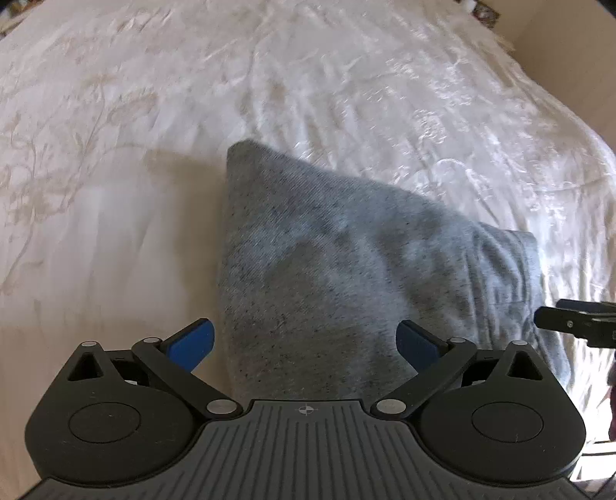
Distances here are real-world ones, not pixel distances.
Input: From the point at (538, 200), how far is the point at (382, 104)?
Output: 259 mm.
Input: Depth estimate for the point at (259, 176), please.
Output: 188 mm.
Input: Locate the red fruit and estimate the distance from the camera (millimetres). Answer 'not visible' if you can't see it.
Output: not visible
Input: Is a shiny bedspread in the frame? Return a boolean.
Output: True
